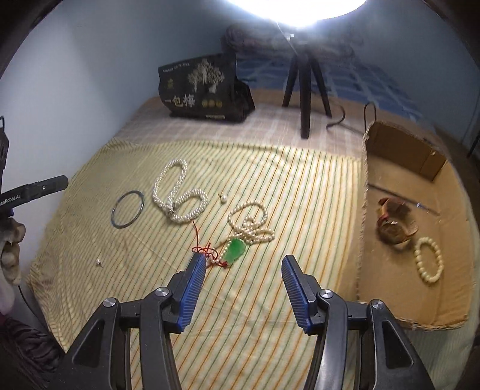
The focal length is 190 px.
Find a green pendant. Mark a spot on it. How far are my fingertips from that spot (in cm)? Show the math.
Where the fingertips would meet: at (243, 259), depth ~ 12.9 cm
Green pendant: at (237, 247), depth ~ 19.9 cm
Ahead = object depth - fingertip depth = 19.9 - 12.9 = 7.0 cm
Right of the fingertips ~ -0.6 cm
Down from the fingertips ~ 0.6 cm
Distance = sqrt(ahead**2 + right**2 + down**2) = sqrt(7.0**2 + (-0.6)**2 + 0.6**2) = 7.1 cm
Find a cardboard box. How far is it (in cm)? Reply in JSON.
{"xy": [384, 265], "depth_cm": 14.9}
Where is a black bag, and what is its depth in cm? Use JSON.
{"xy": [202, 87], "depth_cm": 31.6}
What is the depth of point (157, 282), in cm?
19.0
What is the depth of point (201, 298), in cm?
17.4
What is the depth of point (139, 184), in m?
0.289
